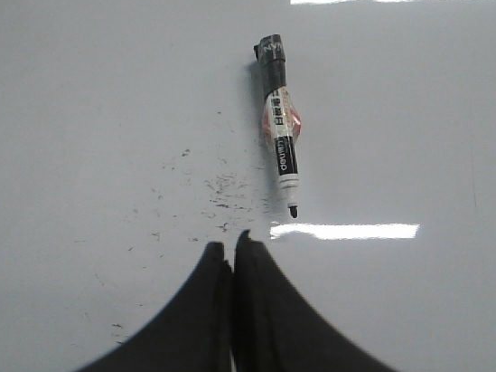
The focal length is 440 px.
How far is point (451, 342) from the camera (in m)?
0.318
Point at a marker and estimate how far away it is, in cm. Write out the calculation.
Location: (281, 125)
Opposite edges: (272, 34), (290, 215)
Size in pixels = √((290 − 272)² + (215 − 34)²) = 182 px
True size ≈ 13.5 cm
Depth = focal length × true size / size in pixels = 440 × 13.5 / 182 = 32.6 cm
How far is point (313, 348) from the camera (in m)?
0.071
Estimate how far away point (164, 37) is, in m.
0.361
